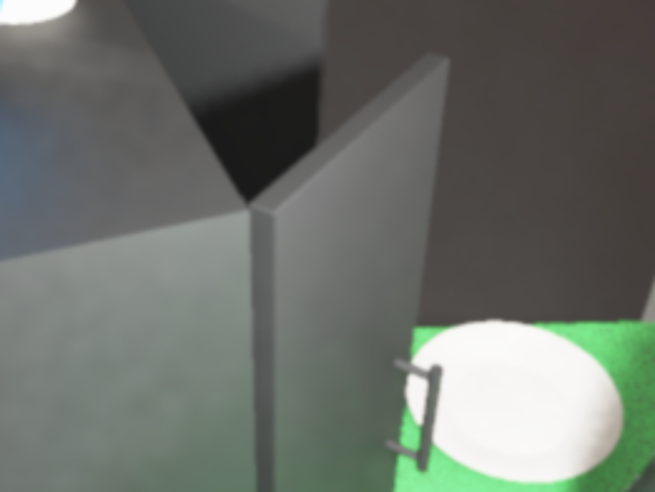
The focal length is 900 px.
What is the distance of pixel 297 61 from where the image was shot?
0.674 m

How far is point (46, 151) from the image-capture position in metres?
0.424

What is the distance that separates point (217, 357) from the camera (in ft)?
1.425

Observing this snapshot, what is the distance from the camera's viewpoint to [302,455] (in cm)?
52.6

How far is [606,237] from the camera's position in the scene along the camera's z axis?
268.7 cm

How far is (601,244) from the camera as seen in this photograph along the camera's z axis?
265.6 centimetres

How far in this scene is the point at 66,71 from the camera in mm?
490
